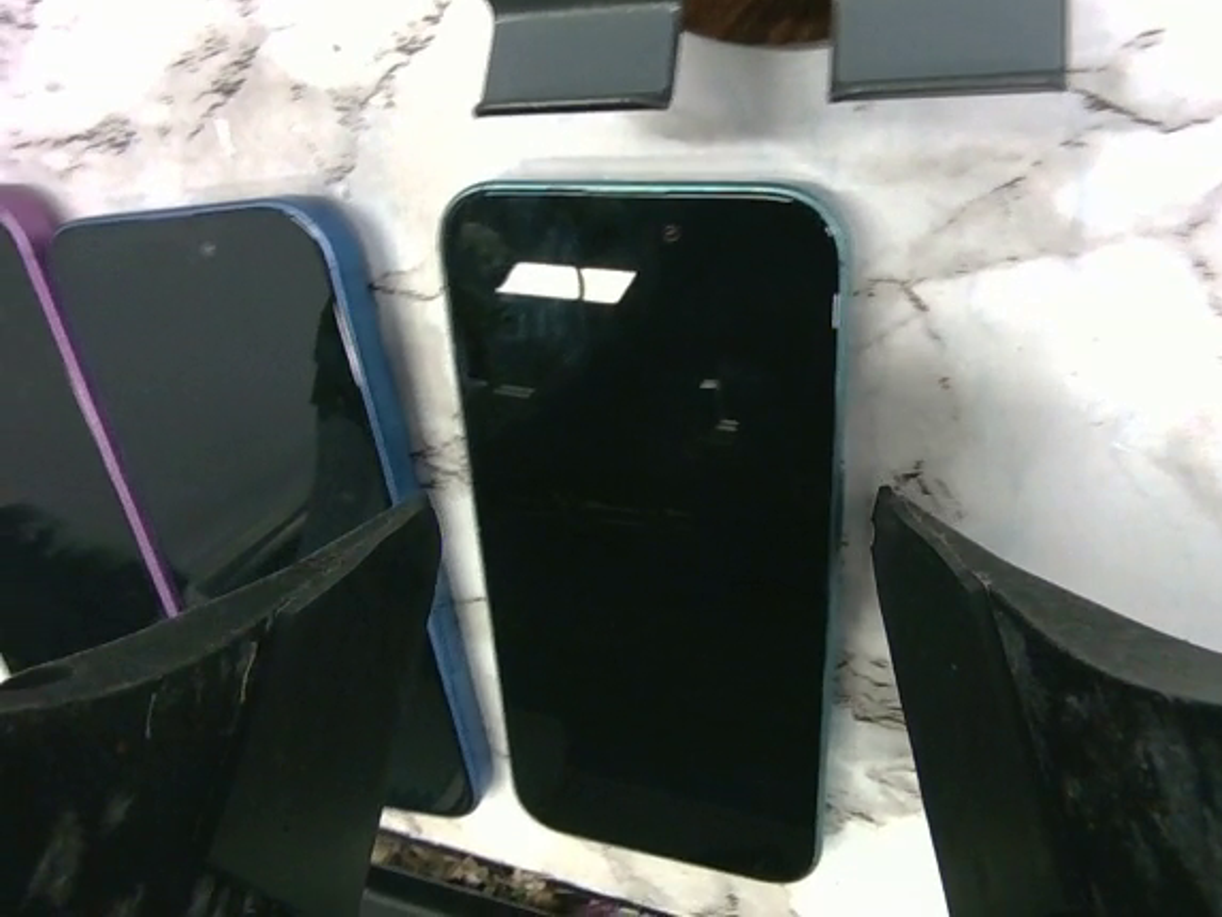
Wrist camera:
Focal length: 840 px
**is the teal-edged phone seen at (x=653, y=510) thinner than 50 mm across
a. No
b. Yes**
a.

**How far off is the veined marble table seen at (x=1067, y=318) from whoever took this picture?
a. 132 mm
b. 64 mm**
a.

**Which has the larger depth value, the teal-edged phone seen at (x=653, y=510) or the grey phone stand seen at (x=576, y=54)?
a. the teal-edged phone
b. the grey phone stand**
a.

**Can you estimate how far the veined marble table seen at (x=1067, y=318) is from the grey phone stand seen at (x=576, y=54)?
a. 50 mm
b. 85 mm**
b.

